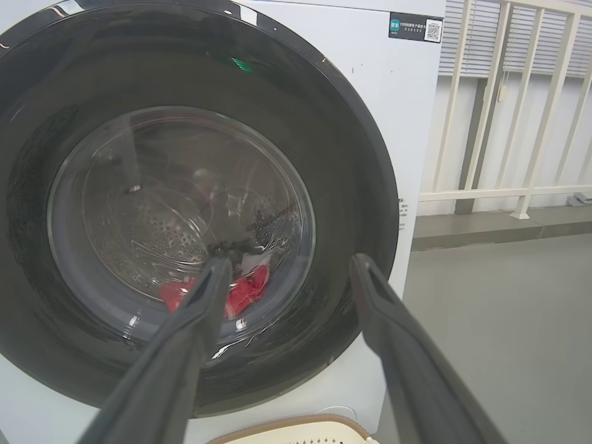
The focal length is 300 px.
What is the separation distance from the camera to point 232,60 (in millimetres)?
257

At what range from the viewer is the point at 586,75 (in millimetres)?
1164

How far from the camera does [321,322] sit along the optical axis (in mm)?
384

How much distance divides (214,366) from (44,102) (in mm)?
348

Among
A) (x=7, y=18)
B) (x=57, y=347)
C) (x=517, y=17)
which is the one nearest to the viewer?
(x=7, y=18)

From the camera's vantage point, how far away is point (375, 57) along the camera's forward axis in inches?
12.62

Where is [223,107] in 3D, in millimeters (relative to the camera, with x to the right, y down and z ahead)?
(-70, -112, 288)

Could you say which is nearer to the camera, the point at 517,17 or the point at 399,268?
the point at 399,268

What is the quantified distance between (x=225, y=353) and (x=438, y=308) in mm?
764

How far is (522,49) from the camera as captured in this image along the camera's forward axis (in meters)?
1.111

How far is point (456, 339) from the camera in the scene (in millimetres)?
821

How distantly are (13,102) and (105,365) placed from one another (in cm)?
30.0

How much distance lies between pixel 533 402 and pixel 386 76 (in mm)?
755

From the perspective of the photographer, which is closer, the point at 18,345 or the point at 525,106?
the point at 18,345

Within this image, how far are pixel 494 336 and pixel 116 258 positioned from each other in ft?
3.067

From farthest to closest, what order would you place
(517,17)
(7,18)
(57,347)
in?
(517,17)
(57,347)
(7,18)

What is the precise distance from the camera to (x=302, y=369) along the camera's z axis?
1.276 feet

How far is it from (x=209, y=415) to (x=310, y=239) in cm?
26.7

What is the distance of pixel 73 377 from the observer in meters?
0.341

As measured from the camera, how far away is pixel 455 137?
50.49 inches

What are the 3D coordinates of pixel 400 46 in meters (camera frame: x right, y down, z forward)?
(0.115, -0.193, 0.323)

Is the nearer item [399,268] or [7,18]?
[7,18]

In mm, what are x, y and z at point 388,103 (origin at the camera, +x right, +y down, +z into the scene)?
(107, -136, 341)
